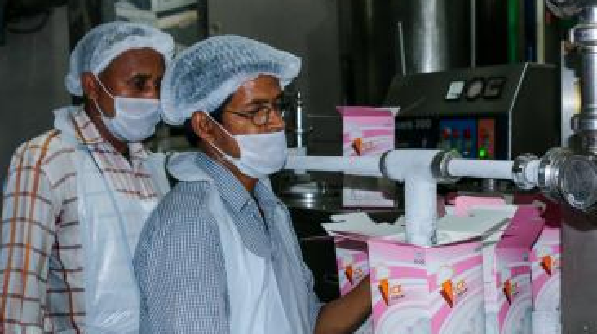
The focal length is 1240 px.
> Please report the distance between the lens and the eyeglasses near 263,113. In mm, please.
Roughly 2226 mm from the viewpoint.
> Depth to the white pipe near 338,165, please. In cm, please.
Depth: 229.8 cm.
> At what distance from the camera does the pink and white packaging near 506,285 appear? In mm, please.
The depth is 2160 mm.
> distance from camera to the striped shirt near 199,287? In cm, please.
It's 203.4 cm away.
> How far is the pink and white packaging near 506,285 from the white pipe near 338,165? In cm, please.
39.1 cm
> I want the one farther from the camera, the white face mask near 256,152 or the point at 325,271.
Farther: the point at 325,271
